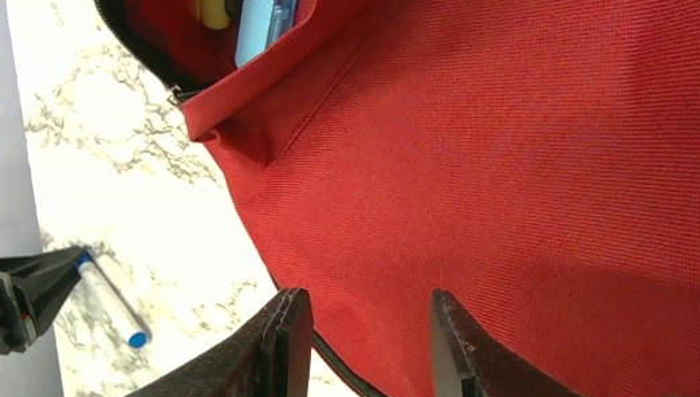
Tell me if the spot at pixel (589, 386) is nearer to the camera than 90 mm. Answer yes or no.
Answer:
No
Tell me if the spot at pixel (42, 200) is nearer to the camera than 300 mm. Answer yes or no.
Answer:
No
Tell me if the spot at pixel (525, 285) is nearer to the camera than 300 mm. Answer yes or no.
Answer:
Yes
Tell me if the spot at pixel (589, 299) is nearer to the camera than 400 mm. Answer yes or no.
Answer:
Yes
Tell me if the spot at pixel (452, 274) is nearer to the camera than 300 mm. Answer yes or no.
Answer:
Yes
